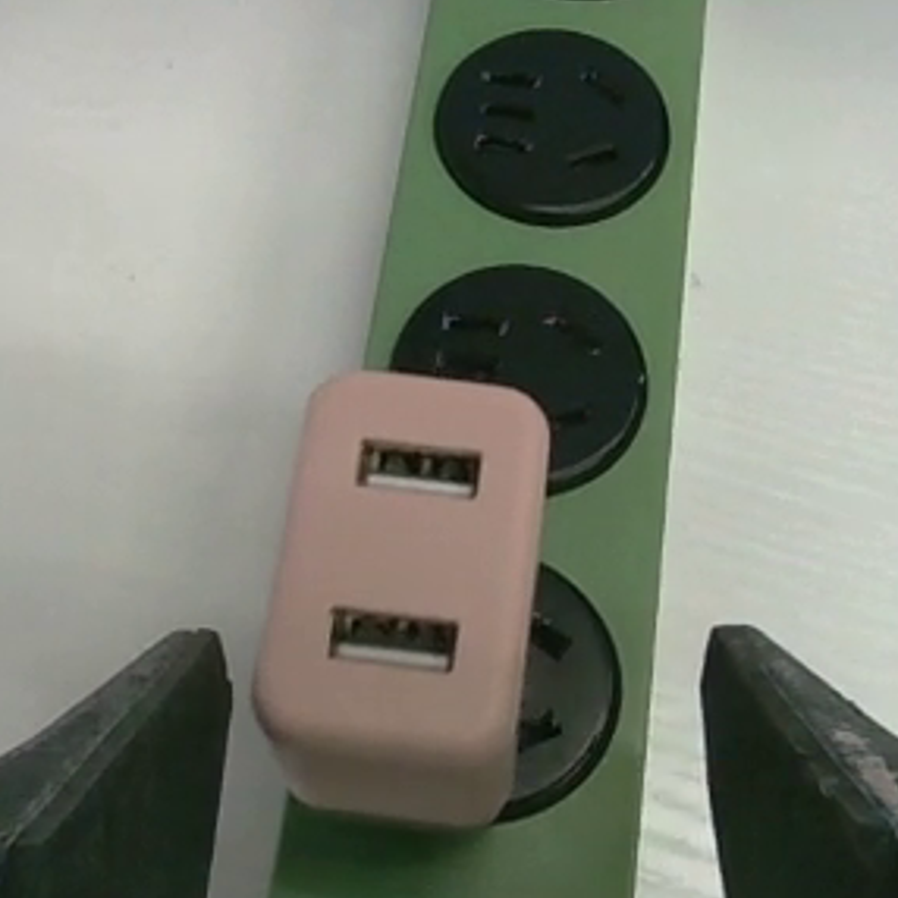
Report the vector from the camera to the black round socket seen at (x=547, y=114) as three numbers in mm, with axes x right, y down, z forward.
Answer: (10, -58, 211)
